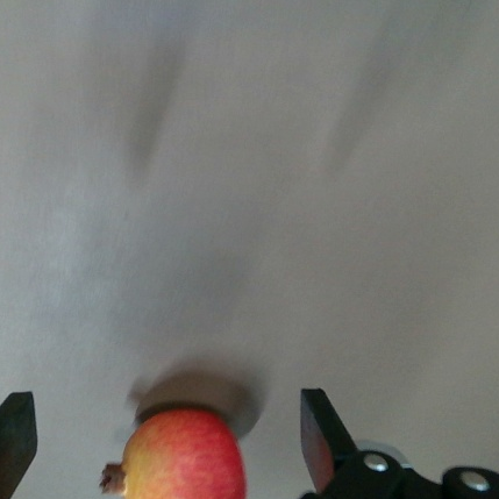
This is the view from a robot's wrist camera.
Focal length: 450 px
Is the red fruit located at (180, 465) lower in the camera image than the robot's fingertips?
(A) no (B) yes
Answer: (B) yes
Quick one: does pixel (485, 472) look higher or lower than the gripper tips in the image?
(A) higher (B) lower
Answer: (B) lower
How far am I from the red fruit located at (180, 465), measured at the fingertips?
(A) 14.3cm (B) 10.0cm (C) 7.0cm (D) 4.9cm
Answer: (B) 10.0cm
